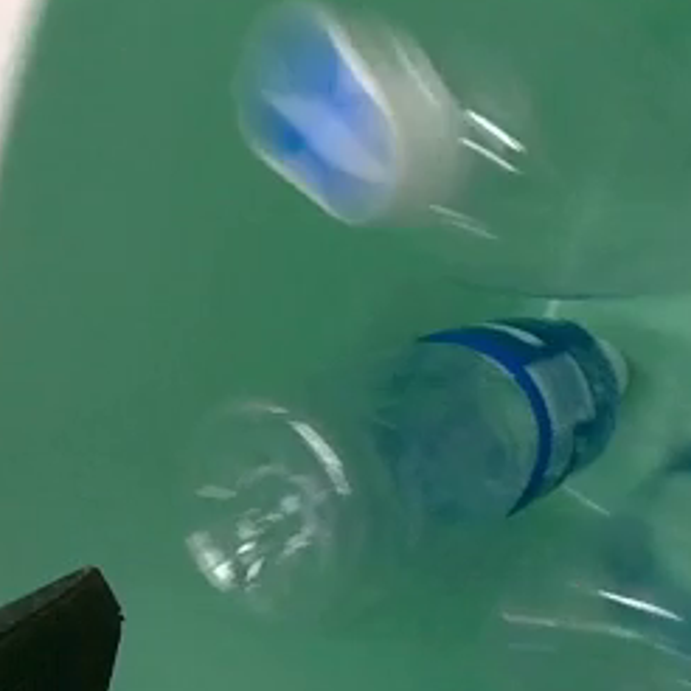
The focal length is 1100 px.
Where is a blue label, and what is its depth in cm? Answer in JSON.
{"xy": [313, 116], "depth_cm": 25.1}
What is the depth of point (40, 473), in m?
0.25
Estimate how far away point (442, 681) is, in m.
0.31
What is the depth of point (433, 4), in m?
0.24
